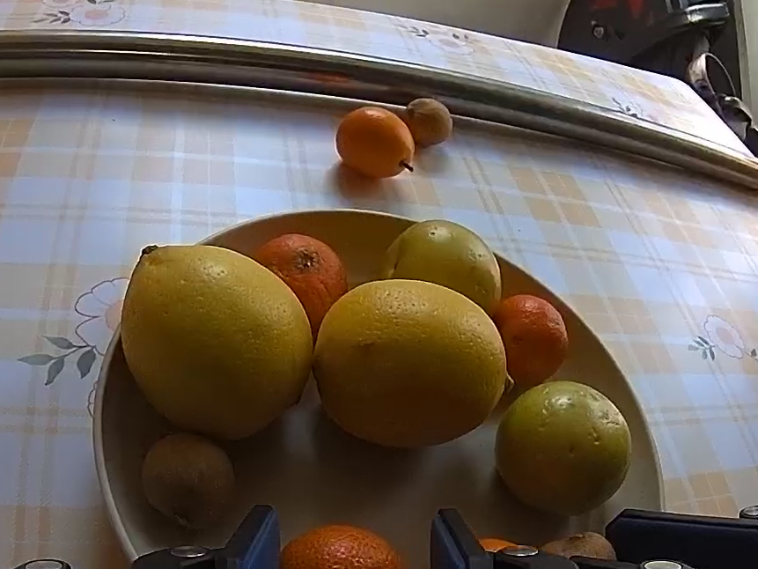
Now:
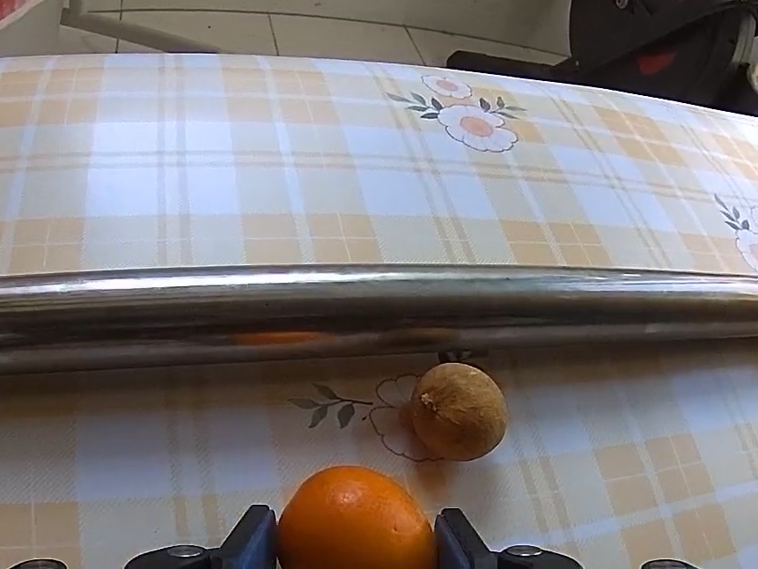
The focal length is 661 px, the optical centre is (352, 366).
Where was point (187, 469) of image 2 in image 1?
[289, 129]
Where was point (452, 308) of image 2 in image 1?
[425, 83]
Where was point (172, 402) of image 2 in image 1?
[282, 108]
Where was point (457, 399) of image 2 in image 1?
[426, 110]
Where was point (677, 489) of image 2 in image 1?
[561, 195]
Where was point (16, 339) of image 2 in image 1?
[211, 62]
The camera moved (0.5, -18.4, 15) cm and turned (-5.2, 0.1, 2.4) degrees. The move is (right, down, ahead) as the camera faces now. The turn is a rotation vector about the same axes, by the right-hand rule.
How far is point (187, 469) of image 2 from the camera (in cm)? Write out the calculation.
Match in image 1: (289, 129)
Lens distortion: too large to triangulate
Depth ~ 17.4 cm
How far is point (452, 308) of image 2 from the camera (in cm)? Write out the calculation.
Match in image 1: (425, 83)
Lens distortion: too large to triangulate
Depth ~ 19.5 cm
